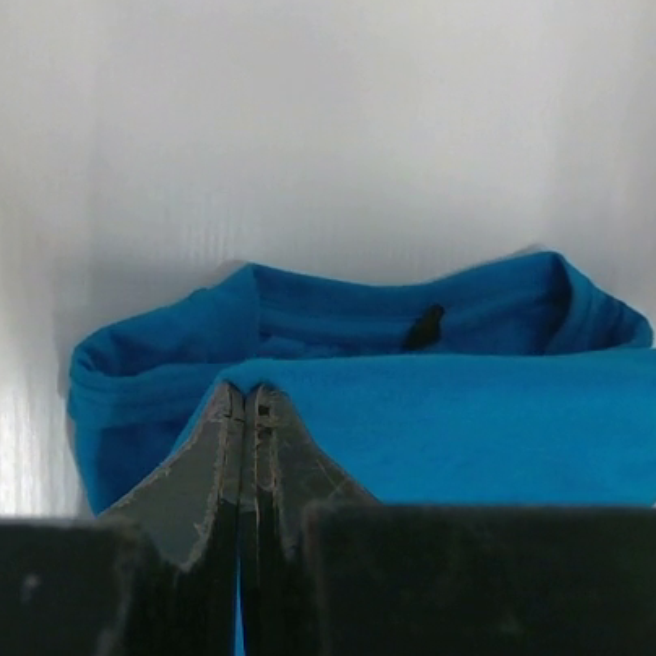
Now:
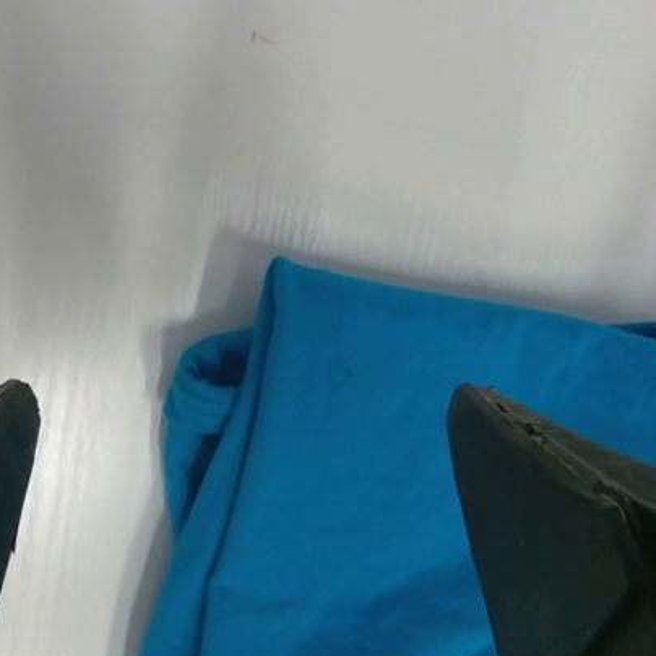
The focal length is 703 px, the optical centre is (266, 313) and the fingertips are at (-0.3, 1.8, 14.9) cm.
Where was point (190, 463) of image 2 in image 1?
[100, 458]
